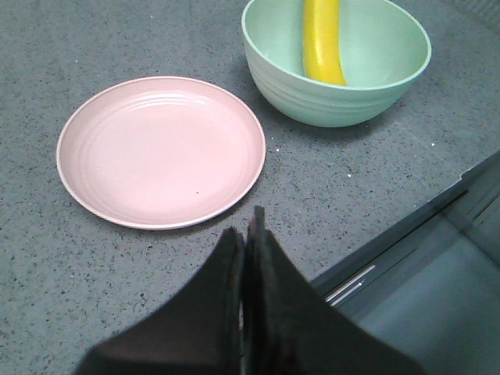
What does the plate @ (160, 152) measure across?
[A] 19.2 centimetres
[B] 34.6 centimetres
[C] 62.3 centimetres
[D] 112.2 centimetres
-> [A] 19.2 centimetres
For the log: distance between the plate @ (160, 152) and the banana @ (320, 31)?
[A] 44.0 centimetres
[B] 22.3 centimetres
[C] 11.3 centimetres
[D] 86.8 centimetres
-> [B] 22.3 centimetres
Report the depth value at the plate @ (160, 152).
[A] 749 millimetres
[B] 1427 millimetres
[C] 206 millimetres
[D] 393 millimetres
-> [D] 393 millimetres
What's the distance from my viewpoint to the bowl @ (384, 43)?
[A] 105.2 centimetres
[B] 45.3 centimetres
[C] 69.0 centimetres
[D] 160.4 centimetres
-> [B] 45.3 centimetres
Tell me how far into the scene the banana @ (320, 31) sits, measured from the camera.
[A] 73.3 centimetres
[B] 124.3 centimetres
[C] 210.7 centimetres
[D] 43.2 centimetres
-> [D] 43.2 centimetres
